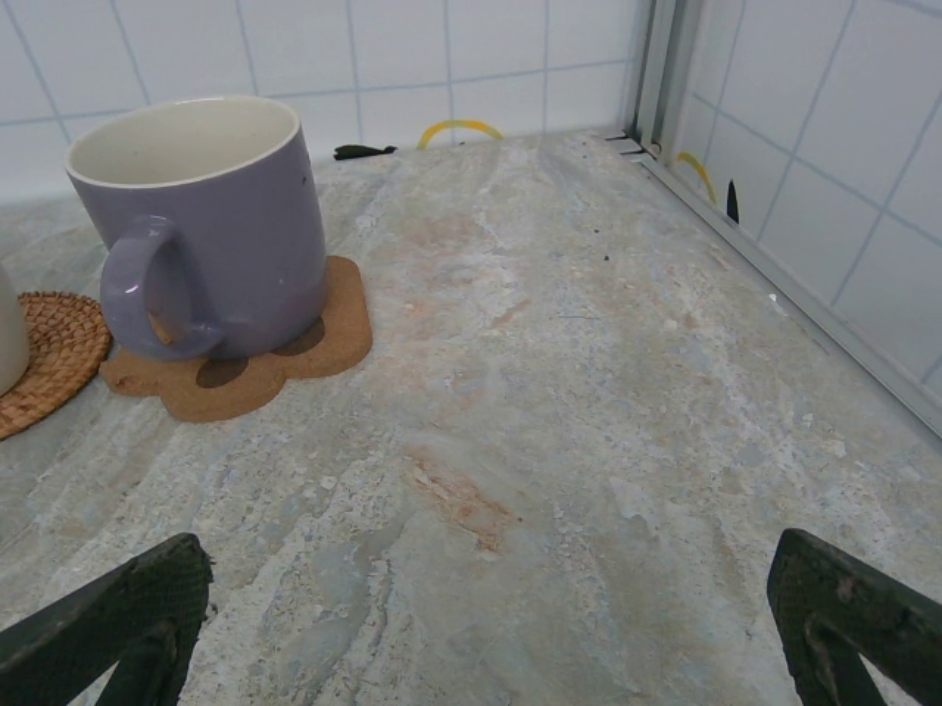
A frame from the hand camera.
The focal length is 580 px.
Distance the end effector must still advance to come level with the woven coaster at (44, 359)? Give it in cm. 15.9 centimetres forward.
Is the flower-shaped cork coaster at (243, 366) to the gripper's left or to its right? Easy: left.
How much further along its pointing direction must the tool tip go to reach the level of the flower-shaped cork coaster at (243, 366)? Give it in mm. Around 151 millimetres to go.
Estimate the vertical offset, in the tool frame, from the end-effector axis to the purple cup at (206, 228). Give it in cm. The up/down offset of the purple cup at (206, 228) from the tool axis, in the gripper frame, is 2.4 centimetres up.
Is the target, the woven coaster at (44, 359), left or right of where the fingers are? Confirmed: left.
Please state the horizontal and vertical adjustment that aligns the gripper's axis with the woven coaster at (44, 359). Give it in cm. Aligning the claw with the woven coaster at (44, 359) in gripper coordinates takes 20.0 centimetres left and 4.3 centimetres down.
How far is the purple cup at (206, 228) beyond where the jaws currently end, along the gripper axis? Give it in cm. 13.1 centimetres more.
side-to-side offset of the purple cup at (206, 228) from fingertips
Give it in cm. Close to 10.0 centimetres left.
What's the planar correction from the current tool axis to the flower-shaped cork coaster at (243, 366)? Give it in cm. It's 10.5 centimetres left and 4.2 centimetres down in the gripper's frame.
